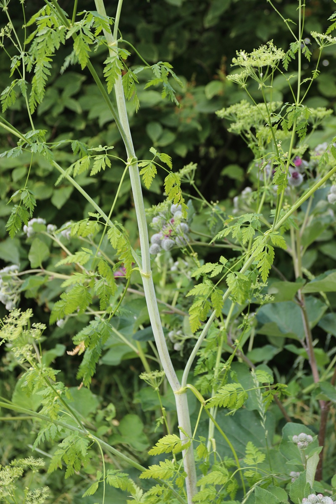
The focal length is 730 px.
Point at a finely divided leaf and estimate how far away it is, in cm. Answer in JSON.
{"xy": [169, 445], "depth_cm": 115.5}
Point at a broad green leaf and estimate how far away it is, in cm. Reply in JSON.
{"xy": [293, 447], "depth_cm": 139.6}
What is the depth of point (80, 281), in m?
1.114
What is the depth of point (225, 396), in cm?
118.4
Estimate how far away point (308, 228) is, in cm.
178.3
